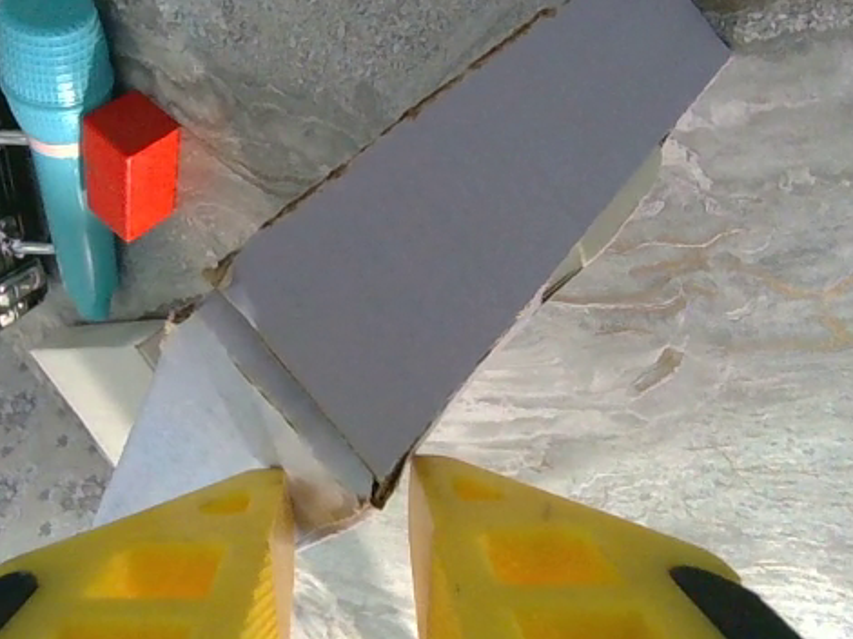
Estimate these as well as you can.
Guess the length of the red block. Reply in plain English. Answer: Approximately 69 millimetres.
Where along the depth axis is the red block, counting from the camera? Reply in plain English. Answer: Its depth is about 296 millimetres.
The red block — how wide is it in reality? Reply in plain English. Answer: 39 millimetres or so.
